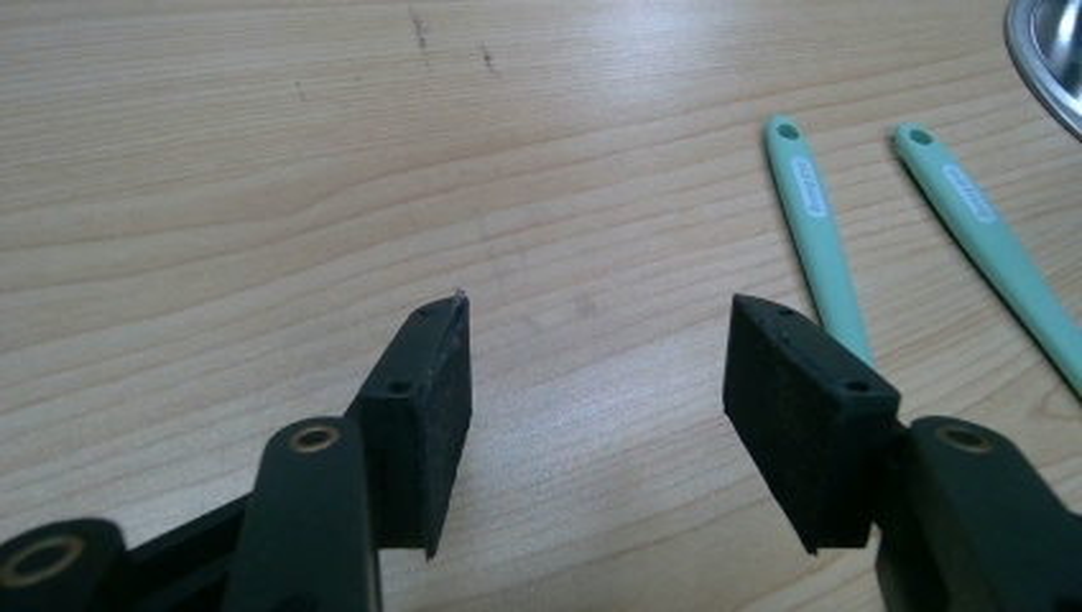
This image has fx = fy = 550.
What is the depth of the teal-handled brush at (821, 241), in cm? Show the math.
Actual span ≈ 1.4 cm
Edge pixels: (796, 250), (840, 236)
Span in pixels = √((840 - 796)² + (250 - 236)²) = 46 px
Depth = focal length × actual span / span in pixels = 550 × 1.4 / 46 = 16.7 cm
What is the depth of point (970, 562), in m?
0.05
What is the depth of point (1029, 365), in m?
0.16
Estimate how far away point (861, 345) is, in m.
0.15
